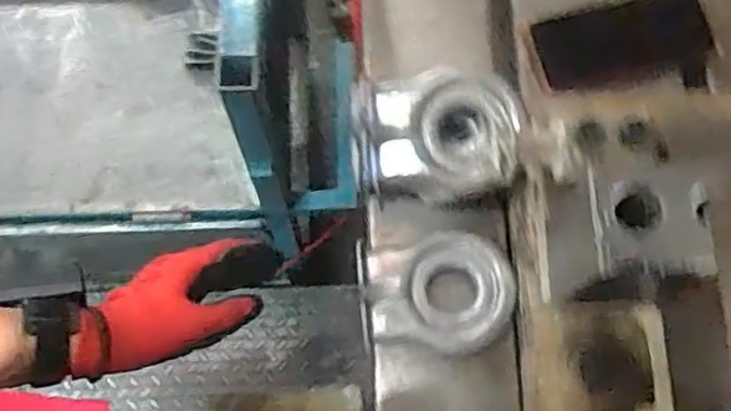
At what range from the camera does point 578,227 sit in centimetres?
58.8

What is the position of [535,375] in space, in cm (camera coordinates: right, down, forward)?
(12.7, 12.7, 56.6)

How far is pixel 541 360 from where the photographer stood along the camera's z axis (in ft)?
1.856

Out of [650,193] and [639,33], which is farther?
[639,33]

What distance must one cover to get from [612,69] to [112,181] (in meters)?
0.697

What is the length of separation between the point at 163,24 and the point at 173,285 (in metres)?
0.684

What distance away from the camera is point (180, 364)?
1.278 metres

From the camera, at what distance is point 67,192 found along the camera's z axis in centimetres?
105.4

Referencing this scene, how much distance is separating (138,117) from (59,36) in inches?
6.86

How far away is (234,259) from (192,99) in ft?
1.923

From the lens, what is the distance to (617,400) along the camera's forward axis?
542mm

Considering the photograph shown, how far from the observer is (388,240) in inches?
24.48

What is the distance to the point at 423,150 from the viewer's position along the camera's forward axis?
1.909ft

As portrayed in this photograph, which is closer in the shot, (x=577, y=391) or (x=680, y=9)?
(x=577, y=391)

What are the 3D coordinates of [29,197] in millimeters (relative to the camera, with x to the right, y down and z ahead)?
(-462, -11, 1043)

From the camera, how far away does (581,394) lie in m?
0.553

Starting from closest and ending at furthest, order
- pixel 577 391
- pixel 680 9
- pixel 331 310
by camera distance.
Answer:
pixel 577 391 < pixel 680 9 < pixel 331 310

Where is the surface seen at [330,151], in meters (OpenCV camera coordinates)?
(-0.050, -0.076, 1.072)

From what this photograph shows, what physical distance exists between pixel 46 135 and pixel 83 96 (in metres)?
0.075

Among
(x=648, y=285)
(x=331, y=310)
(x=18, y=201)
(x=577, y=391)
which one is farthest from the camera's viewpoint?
(x=331, y=310)

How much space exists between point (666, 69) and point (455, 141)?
20.4cm

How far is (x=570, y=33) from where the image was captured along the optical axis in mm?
664

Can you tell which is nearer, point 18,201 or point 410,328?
point 410,328
